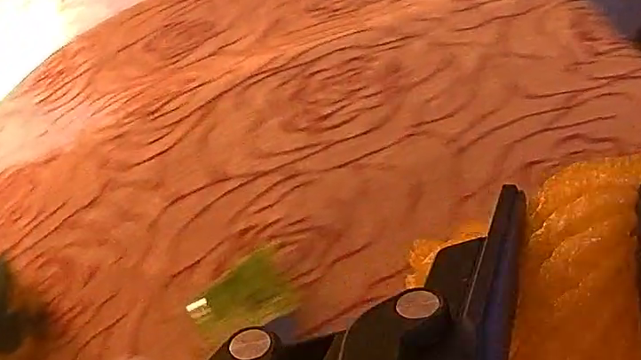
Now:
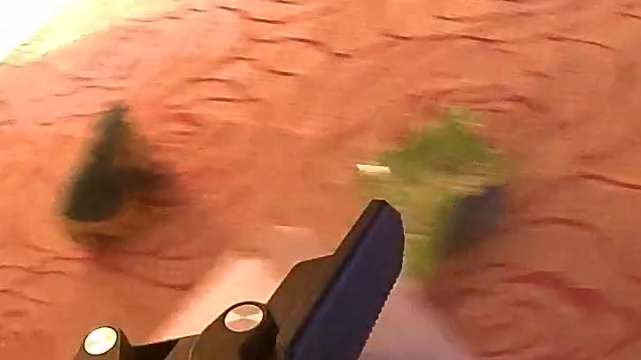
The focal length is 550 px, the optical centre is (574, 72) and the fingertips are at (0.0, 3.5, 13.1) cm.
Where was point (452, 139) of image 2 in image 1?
[256, 273]
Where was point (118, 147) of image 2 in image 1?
[9, 292]
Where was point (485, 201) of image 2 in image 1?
[283, 327]
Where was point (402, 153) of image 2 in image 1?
[218, 288]
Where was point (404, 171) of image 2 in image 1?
[217, 304]
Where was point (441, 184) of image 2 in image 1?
[245, 315]
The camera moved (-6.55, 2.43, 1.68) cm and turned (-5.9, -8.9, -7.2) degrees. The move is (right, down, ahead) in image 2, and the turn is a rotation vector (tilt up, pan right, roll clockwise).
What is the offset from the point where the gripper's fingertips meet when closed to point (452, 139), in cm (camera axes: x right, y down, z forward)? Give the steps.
Match in image 1: (256, 273)
Lens distortion: too large to triangulate
Depth by eye: about 20.2 cm
Right of the camera = (x - centre x) * depth / focal length = (452 - 574) * 20.2 / 550 = -4.5 cm
Down from the camera = (y - centre y) * depth / focal length = (139 - 72) * 20.2 / 550 = 2.5 cm
From the fingertips = (right, down, depth) - fingertips = (-4.5, 2.5, 20.2) - (0.0, 3.5, 13.1) = (-4.5, -1.0, 7.1) cm
Between the fingers? no
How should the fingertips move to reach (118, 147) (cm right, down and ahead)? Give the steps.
Match in image 1: (9, 292)
Lens distortion: too large to triangulate
Depth by eye: about 15.9 cm
Right of the camera: about -17.9 cm
Down from the camera: about 3.0 cm
From the fingertips = (right, down, depth) - fingertips = (-17.9, 3.0, 15.9) - (0.0, 3.5, 13.1) = (-17.9, -0.5, 2.8) cm
Between the fingers? no
